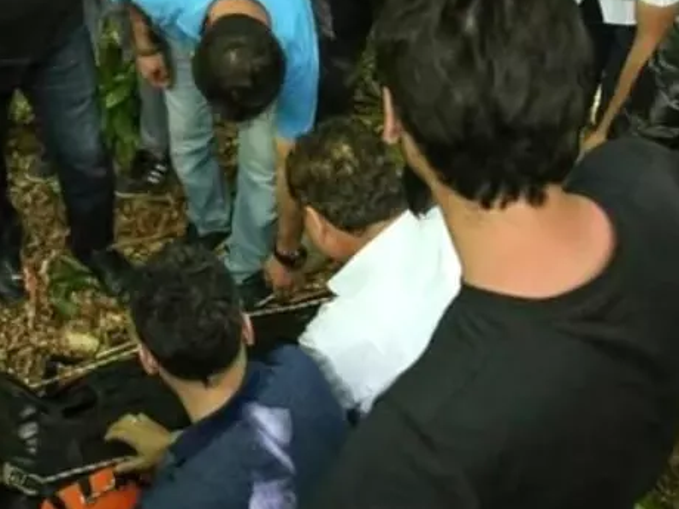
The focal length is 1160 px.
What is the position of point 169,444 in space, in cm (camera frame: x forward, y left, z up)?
(295, 43, -47)

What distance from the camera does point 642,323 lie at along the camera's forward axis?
1.64 metres

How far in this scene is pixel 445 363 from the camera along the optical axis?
1533 mm

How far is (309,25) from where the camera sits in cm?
358

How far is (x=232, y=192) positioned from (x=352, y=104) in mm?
618

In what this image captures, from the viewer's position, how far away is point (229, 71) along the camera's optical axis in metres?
3.20

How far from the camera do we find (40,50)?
359cm

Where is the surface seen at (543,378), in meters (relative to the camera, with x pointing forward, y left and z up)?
(1.55, -0.25, -0.15)

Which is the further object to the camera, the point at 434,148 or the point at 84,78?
the point at 84,78

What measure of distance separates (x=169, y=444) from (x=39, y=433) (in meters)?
0.43

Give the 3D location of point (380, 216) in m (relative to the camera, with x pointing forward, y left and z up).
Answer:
(3.04, -0.10, 0.10)

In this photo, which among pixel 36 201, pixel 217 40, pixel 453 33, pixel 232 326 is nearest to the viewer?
pixel 453 33

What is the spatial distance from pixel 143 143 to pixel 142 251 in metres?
0.47

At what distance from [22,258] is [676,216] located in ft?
9.96

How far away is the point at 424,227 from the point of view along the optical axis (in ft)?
8.76

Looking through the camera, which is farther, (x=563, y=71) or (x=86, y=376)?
(x=86, y=376)

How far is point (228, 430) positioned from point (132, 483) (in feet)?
2.37

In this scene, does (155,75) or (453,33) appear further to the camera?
(155,75)

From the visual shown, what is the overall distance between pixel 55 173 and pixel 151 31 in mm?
1094

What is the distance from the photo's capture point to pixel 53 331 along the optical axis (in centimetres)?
414

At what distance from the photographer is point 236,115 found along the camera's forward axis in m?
3.33

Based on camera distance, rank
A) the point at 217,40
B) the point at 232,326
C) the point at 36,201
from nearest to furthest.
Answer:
the point at 232,326, the point at 217,40, the point at 36,201

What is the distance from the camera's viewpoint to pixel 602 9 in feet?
12.7
